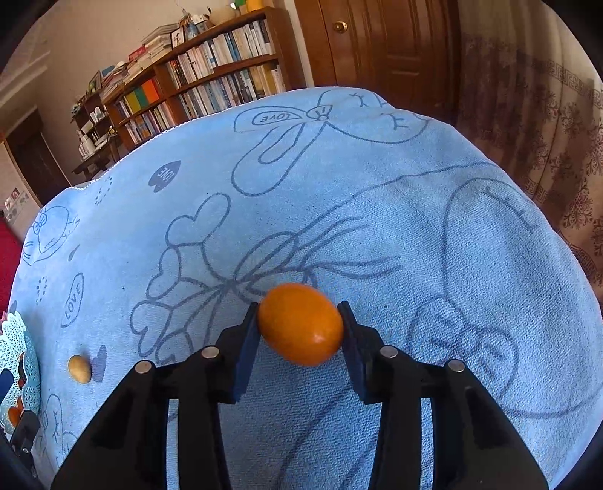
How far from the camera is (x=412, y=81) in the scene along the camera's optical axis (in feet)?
2.807

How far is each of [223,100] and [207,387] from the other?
1.457m

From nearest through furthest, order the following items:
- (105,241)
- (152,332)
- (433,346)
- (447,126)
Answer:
(433,346) < (152,332) < (447,126) < (105,241)

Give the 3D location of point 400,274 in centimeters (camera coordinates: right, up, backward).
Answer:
(6.3, -1.6, -13.3)

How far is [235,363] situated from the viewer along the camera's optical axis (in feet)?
0.238

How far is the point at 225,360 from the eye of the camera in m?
0.074

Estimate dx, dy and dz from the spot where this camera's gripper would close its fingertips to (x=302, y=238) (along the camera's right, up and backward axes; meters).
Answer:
(0.001, 0.044, -0.043)

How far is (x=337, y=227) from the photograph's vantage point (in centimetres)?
17.1

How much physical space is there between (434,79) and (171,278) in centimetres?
134.7

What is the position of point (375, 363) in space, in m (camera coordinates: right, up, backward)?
(0.028, -0.041, -0.073)

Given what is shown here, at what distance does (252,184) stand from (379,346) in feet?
0.637

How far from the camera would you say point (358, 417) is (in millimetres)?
92

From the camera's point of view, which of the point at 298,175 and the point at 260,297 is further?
the point at 298,175

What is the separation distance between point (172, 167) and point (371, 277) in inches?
13.09

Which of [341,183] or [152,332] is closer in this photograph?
[152,332]

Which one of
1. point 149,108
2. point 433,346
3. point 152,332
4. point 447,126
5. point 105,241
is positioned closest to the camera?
point 433,346

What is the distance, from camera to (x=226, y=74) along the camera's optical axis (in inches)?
38.35

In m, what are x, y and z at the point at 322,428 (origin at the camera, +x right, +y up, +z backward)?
(0.012, -0.091, -0.092)

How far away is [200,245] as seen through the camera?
19.0 centimetres

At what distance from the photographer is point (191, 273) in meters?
0.173

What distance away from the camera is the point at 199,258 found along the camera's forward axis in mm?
181

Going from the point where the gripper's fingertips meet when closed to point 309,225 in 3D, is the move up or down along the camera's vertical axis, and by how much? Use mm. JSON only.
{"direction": "up", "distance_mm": 54}

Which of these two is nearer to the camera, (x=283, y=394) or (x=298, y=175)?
(x=283, y=394)

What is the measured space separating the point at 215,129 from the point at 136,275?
0.291 metres

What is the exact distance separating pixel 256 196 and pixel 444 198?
0.165 meters

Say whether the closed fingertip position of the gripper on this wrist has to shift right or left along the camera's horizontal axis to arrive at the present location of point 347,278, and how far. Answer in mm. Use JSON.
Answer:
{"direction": "right", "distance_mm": 29}

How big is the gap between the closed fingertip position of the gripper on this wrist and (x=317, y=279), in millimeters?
28
